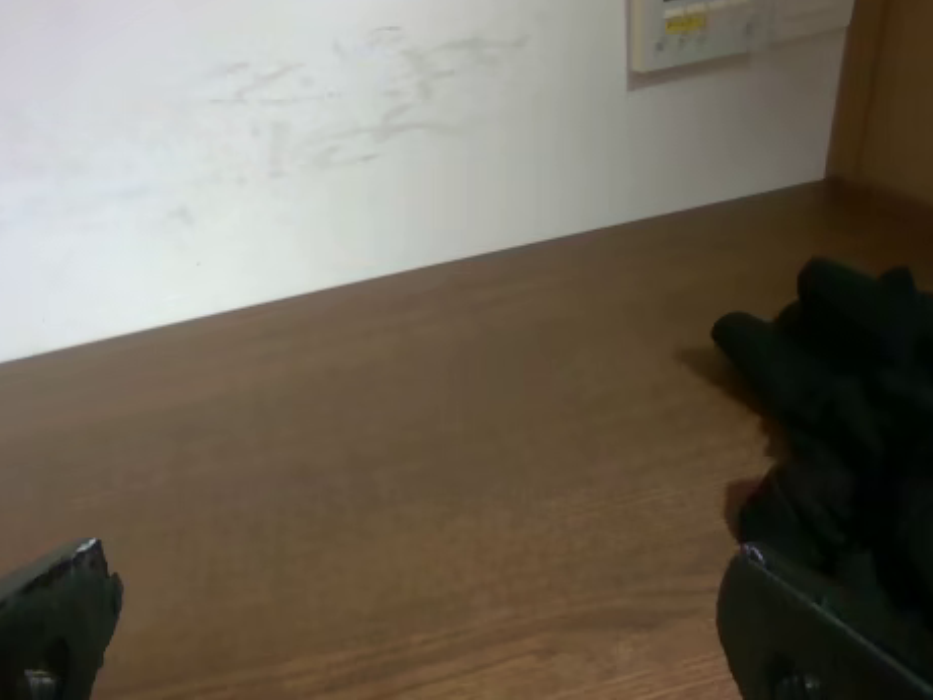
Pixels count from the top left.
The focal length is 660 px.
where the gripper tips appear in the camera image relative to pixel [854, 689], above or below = above
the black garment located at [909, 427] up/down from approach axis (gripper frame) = down 0.089 meters
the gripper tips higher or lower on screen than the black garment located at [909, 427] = lower
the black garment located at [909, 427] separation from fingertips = 0.297 meters
